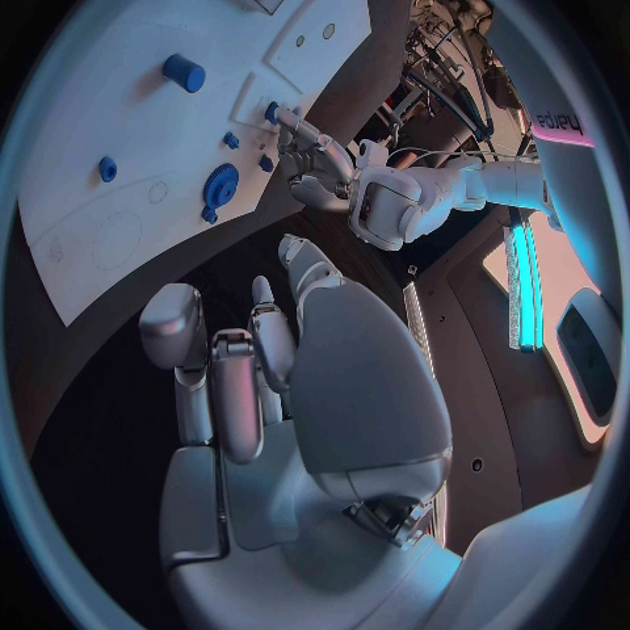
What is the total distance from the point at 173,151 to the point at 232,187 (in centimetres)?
11.4

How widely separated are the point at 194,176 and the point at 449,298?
8.610 ft

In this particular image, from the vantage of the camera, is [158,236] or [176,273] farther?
[176,273]

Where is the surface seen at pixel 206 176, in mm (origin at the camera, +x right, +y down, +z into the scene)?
(-142, -153, 192)

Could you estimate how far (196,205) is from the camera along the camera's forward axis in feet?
0.701

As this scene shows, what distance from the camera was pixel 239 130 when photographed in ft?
0.581

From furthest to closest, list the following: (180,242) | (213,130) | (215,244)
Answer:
(215,244)
(180,242)
(213,130)

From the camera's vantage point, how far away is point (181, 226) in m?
0.215

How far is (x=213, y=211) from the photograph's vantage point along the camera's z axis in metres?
0.242

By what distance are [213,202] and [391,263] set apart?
3.113 m

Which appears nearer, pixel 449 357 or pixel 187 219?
pixel 187 219

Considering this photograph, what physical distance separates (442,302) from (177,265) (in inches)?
104.69

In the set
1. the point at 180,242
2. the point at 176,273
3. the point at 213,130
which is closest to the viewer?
the point at 213,130

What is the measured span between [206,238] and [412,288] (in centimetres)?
321.6

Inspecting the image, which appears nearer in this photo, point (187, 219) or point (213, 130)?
point (213, 130)

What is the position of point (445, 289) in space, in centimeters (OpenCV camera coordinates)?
(190.8, -28.3, 205.1)

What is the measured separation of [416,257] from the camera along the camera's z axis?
2741mm

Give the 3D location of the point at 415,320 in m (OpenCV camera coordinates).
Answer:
(1.532, 0.074, 2.304)

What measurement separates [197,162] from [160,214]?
0.070m

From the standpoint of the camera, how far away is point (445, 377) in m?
1.414

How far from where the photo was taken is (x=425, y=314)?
7.163 feet

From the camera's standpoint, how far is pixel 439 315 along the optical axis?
1935mm

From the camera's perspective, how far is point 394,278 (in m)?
2.875
